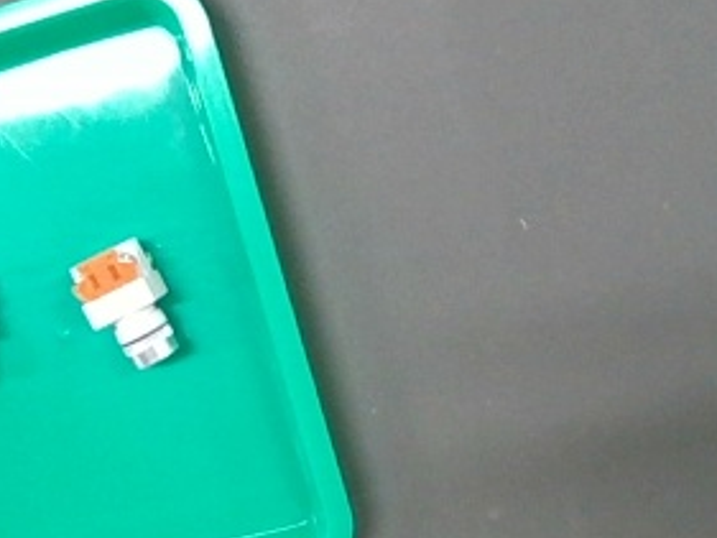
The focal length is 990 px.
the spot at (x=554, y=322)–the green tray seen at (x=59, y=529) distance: 305 mm
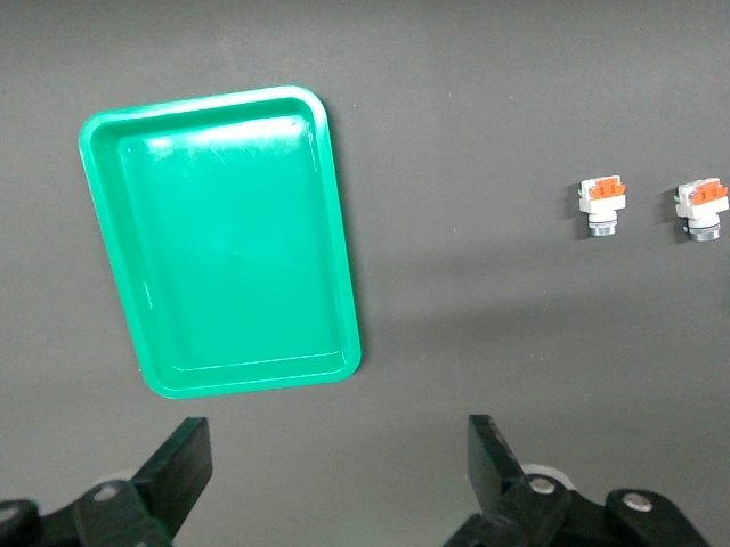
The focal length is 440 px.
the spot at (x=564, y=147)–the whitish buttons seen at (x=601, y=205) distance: 76 mm
